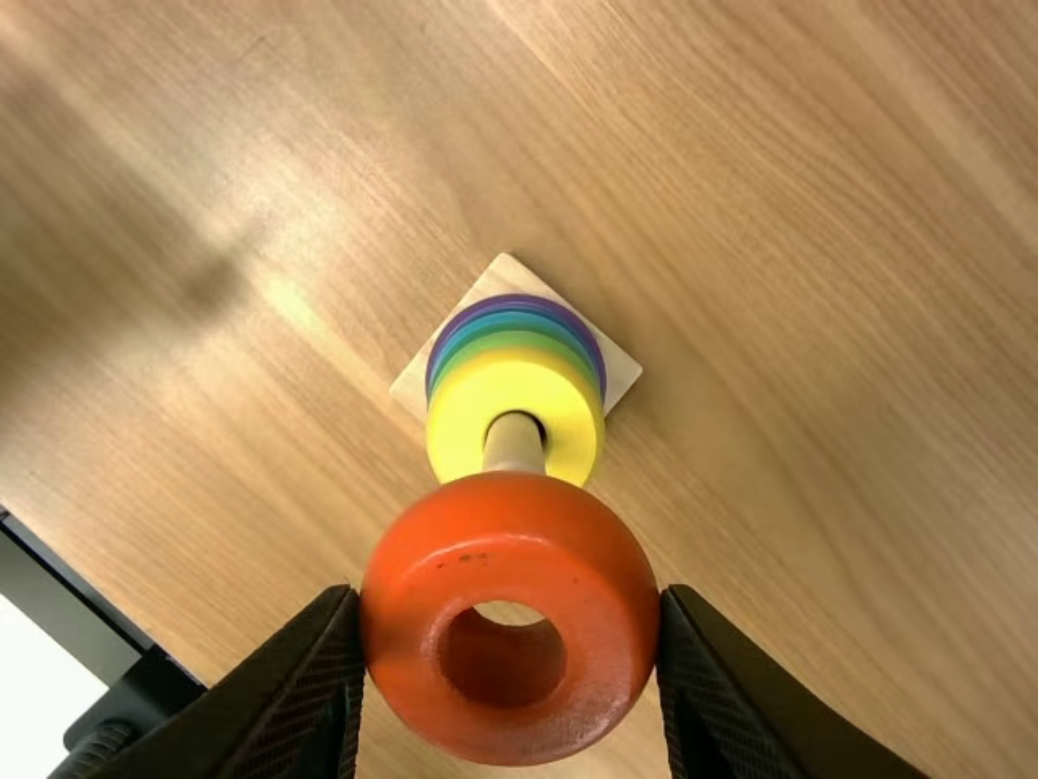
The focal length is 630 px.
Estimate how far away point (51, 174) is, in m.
0.289
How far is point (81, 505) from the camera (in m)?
0.315
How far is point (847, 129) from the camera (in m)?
0.286
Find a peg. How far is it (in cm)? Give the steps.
Pixel: (514, 447)
Endpoints: (485, 440), (543, 444)
Size in pixels = √((543 − 485)² + (444 − 440)²) = 58 px
Actual size ≈ 1.4 cm
Depth = focal length × actual size ÷ size in pixels = 630 × 1.4 ÷ 58 = 15.2 cm
